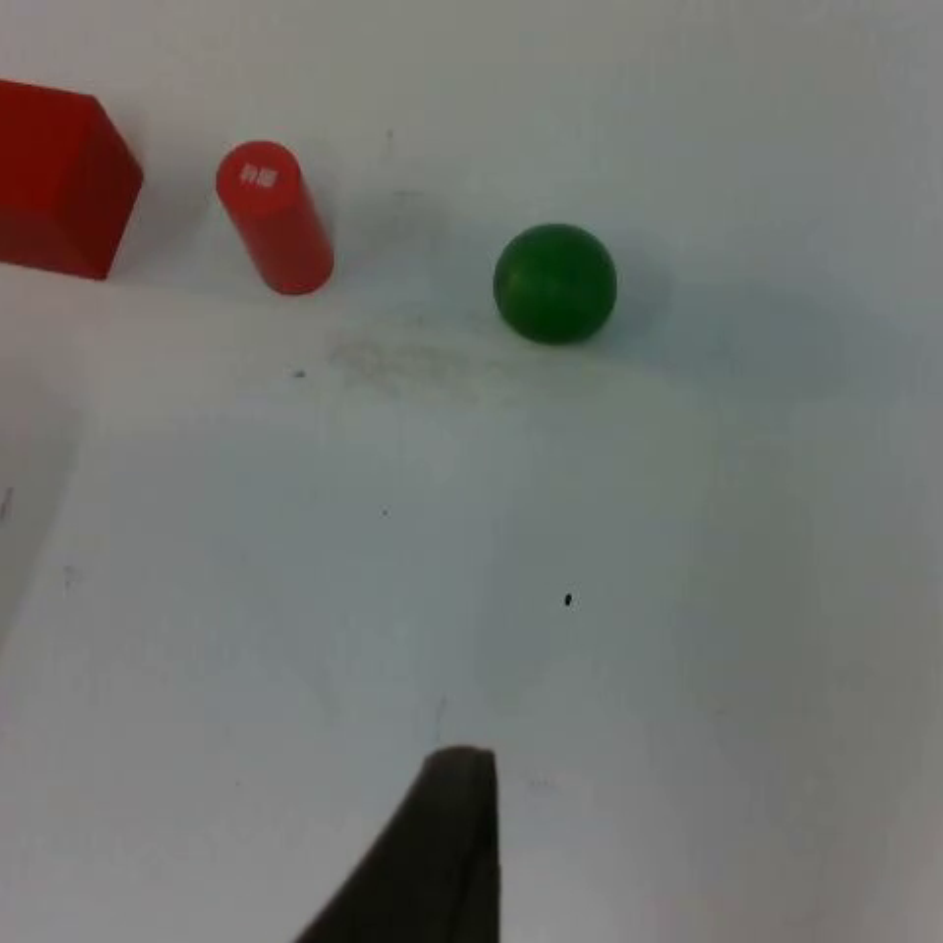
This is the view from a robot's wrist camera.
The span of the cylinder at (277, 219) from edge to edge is 3 cm.
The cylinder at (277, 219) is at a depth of 40 cm.
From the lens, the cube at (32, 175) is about 42 cm away.
